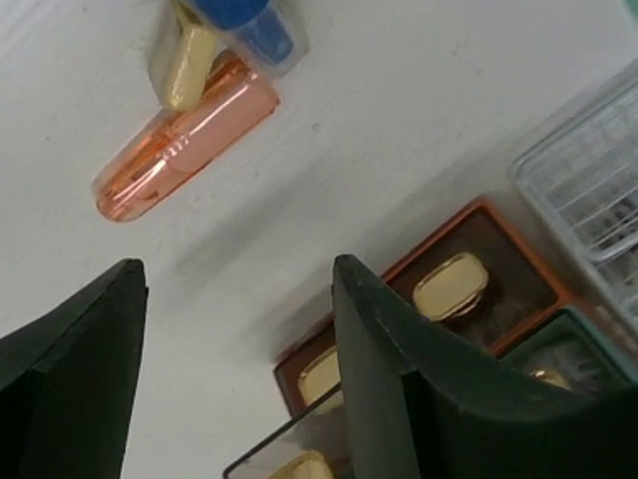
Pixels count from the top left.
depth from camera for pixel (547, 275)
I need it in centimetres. 32.9 cm
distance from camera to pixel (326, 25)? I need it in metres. 0.244 m
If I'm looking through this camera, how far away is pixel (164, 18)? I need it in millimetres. 213 mm
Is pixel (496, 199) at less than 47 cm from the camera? yes
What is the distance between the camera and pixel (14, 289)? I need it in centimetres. 27.6 cm
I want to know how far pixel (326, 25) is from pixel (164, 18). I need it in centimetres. 6.4 cm
